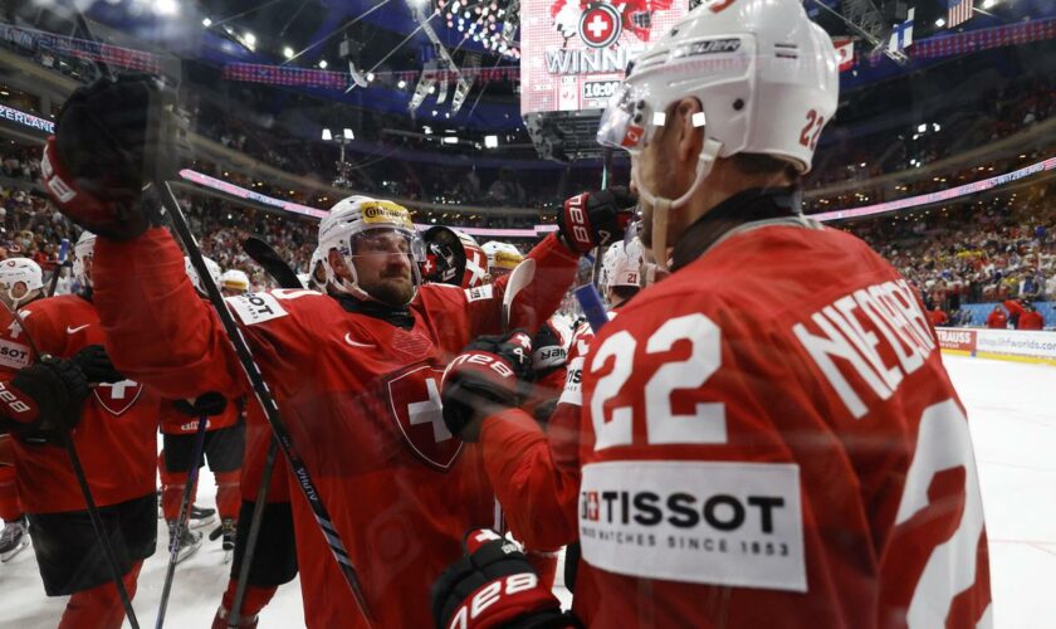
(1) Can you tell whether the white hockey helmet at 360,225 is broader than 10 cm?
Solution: Yes
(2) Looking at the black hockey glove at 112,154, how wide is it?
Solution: My estimate is 18.9 cm.
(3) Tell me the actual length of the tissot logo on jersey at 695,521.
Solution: It comes to about 21.8 cm.
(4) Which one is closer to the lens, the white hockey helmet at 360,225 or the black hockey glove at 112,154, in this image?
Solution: That's the black hockey glove.
